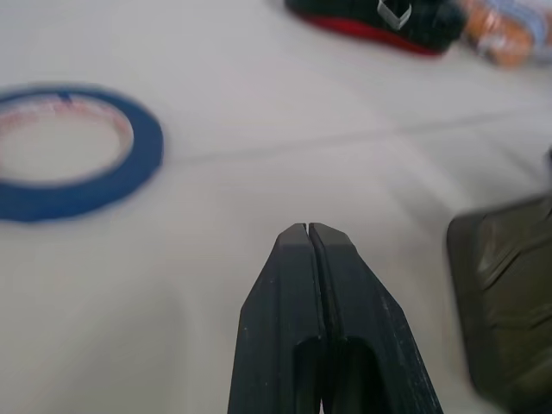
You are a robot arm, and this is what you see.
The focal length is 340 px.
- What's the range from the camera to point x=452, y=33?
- 16.6 in
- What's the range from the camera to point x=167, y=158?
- 8.5 in
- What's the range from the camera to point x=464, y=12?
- 17.3 in
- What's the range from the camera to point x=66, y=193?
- 7.0 in
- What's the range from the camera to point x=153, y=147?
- 8.4 in
